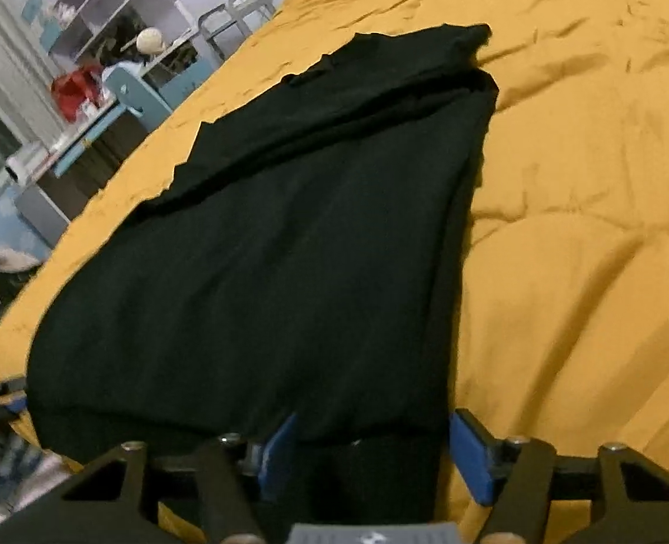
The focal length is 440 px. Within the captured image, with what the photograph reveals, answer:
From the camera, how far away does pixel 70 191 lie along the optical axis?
2291 mm

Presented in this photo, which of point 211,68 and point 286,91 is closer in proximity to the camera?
point 286,91

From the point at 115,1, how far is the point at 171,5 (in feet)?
1.459

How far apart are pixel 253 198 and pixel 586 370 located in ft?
1.187

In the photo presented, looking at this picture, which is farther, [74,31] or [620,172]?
[74,31]

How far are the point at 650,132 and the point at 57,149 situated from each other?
260.7cm

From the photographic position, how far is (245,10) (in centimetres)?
181.2

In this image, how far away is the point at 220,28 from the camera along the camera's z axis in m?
1.840

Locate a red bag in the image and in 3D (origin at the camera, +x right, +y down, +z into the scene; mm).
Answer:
[77,92], at (-1692, -1202, 2347)

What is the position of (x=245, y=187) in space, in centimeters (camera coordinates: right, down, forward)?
(-10.1, -9.5, 48.0)

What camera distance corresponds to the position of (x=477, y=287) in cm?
22.0

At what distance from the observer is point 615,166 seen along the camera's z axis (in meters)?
0.223

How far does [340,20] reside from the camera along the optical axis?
3.838 ft

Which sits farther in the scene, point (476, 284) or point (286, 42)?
point (286, 42)

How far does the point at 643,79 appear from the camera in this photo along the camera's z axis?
0.844 ft

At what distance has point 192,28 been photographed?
6.132 ft

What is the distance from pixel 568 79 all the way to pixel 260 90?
722 mm

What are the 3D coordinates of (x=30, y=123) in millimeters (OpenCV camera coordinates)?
(-2038, -1031, 2288)
